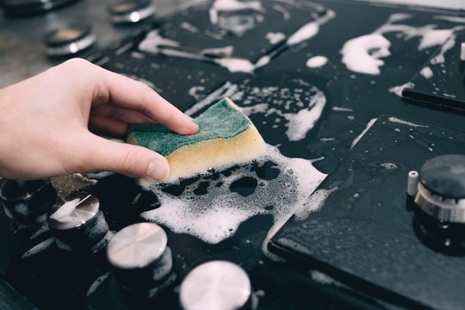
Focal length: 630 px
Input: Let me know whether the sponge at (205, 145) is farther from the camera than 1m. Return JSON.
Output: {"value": false}
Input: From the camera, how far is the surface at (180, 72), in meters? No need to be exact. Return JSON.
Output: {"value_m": 0.55}
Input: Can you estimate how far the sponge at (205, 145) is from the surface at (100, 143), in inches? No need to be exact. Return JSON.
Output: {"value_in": 3}
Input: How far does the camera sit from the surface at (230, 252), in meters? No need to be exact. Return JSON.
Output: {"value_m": 0.37}
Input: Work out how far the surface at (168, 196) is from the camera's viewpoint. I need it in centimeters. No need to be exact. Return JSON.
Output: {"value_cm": 42}
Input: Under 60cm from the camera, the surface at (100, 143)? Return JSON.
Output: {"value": true}
